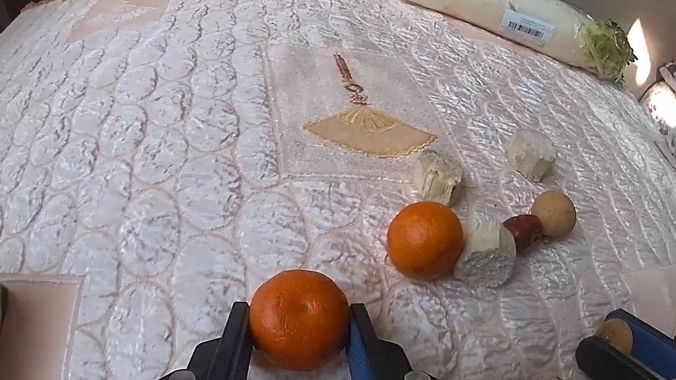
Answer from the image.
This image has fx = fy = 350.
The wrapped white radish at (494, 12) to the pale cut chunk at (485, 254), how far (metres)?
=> It comes to 0.294 m.
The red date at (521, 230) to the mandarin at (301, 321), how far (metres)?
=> It comes to 0.116 m.
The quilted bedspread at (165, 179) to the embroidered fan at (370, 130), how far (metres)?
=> It comes to 0.115 m.
